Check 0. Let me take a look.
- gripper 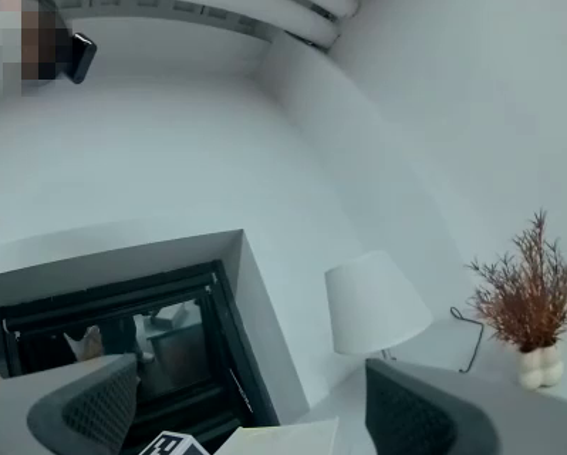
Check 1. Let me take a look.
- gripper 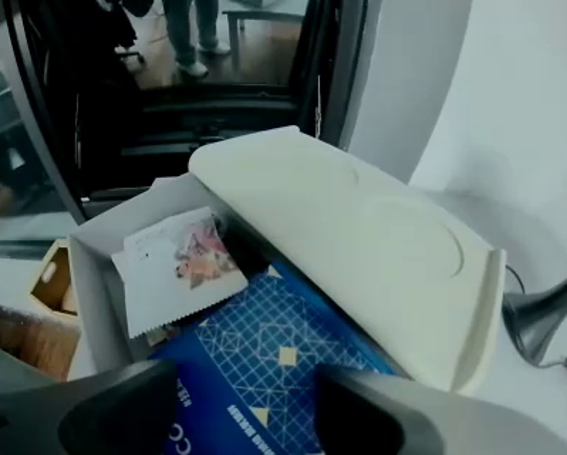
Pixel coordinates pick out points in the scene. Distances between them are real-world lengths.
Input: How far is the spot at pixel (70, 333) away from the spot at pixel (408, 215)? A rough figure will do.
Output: 128 cm
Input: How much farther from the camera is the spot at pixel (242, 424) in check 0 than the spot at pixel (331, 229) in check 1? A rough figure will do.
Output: 67 cm
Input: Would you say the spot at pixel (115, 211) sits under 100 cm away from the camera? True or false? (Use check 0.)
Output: True
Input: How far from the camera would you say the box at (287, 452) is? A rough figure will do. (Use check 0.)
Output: 26 cm
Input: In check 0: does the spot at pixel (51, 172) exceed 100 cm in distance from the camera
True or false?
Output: False
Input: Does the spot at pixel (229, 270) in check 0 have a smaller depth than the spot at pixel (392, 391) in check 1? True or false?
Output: False
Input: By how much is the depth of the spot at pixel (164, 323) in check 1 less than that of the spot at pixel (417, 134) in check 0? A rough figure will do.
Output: 80 cm
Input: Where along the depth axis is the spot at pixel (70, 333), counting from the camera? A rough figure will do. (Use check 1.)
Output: 62 cm
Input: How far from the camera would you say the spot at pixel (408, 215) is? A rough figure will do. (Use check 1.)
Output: 16 cm
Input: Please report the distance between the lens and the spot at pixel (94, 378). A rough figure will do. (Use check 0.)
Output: 4 cm
